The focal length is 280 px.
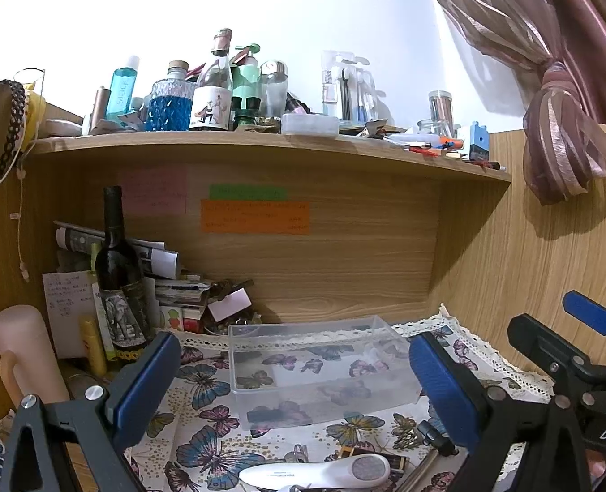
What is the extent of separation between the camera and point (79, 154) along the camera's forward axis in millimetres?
267

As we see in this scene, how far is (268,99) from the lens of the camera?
1.240 feet

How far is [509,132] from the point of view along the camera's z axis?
1.193 ft

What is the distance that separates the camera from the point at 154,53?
1.344 feet

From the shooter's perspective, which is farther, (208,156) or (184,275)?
(184,275)

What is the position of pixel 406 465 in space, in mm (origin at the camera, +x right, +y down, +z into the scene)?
(120, 245, 219)

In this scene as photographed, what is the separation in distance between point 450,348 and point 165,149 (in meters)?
0.604

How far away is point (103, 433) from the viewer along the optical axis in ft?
0.139

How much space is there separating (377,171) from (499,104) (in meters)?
0.331

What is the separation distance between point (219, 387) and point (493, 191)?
1.888 feet

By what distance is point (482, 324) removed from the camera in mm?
441

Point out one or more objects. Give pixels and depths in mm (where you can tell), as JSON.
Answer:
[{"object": "shelf", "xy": [250, 143], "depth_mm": 284}, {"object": "dark wine bottle", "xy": [118, 280], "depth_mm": 298}, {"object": "pale pink cylinder", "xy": [26, 356]}, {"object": "metal rod", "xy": [414, 477], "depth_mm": 200}, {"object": "clear plastic box", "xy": [317, 370]}, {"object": "butterfly-print cloth", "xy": [205, 419], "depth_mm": 280}]

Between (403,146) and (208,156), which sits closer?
(403,146)

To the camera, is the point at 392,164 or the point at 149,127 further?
the point at 392,164

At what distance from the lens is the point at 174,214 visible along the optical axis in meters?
0.478

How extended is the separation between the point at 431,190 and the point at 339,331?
0.387 meters

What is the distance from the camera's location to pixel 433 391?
0.263 ft

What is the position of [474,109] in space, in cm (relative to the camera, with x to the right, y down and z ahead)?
(40.0, -32.0, 49.2)
